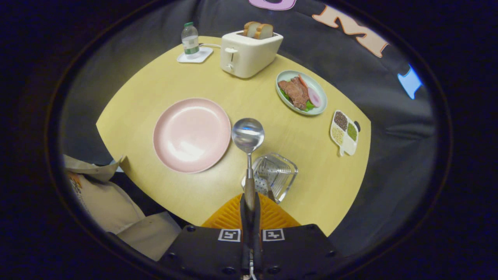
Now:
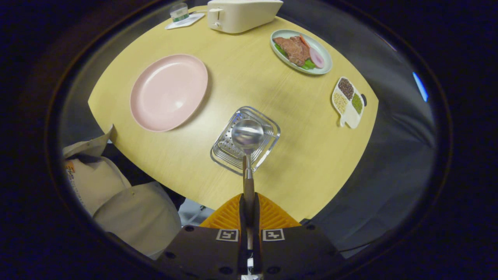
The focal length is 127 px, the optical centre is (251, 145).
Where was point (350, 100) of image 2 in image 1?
[345, 131]
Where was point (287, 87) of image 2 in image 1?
[294, 131]
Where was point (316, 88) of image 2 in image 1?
[316, 128]
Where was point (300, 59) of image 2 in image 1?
[302, 103]
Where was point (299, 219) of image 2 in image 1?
hidden
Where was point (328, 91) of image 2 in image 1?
[327, 128]
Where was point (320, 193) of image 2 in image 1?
[333, 216]
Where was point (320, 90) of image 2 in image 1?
[319, 128]
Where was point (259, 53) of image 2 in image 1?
[268, 100]
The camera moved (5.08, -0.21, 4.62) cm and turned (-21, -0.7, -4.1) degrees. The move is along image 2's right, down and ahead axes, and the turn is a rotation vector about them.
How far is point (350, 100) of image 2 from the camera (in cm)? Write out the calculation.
Same point in image 1: (345, 131)
Lens distortion: too large to triangulate
Depth ≈ 28.8 cm
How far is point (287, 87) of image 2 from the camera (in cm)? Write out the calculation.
Same point in image 1: (294, 131)
Lens distortion: too large to triangulate
Depth ≈ 27.9 cm
